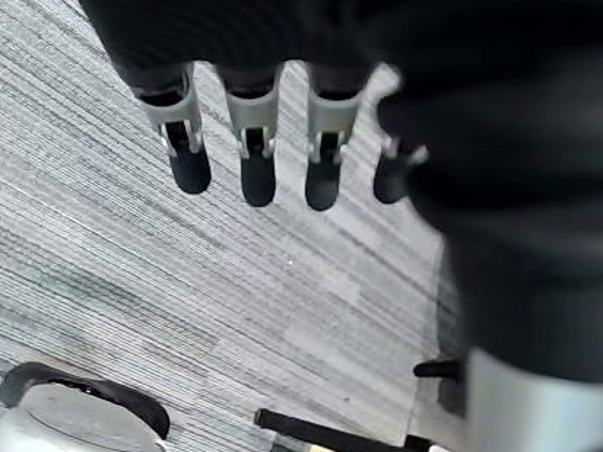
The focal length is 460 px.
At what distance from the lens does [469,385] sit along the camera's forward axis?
68 millimetres

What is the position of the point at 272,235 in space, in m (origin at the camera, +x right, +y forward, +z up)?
(-0.041, 0.647, -0.015)

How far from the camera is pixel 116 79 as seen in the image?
579 mm

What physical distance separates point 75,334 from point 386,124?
526 millimetres

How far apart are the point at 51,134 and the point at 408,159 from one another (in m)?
0.518

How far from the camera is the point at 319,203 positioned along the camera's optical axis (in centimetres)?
17.3

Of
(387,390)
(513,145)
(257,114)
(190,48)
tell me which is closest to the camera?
(513,145)

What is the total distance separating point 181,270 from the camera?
1.888ft

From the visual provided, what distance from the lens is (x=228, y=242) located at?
2.011 ft

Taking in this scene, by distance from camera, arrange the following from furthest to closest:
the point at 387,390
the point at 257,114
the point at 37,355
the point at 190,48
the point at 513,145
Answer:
1. the point at 387,390
2. the point at 37,355
3. the point at 257,114
4. the point at 190,48
5. the point at 513,145

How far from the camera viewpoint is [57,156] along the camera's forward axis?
0.532 metres

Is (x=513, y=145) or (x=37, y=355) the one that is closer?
(x=513, y=145)

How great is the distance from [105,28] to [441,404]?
79.0cm

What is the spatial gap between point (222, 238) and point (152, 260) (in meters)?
0.093

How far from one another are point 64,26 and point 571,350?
0.635 m

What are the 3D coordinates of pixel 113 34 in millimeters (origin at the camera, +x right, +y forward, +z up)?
(-31, 82, 32)

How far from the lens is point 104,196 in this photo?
54.9cm

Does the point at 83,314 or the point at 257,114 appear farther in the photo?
the point at 83,314

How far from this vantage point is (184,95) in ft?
0.441

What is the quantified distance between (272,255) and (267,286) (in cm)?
4.4

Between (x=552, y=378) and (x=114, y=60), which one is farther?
(x=114, y=60)

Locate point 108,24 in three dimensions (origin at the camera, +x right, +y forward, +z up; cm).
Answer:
(-3.1, 7.9, 3.2)

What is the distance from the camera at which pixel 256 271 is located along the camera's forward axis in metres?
0.624
